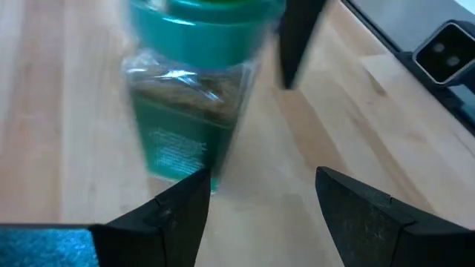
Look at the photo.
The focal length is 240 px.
Q: the 3d offset from hand to the jar seen at (197, 96) in hand frame
A. 2.7 cm right, 3.7 cm up and 0.1 cm back B. 2.7 cm right, 3.7 cm down and 0.1 cm back C. 2.7 cm left, 3.7 cm down and 0.1 cm back D. 2.7 cm left, 3.7 cm up and 0.1 cm back
A: D. 2.7 cm left, 3.7 cm up and 0.1 cm back
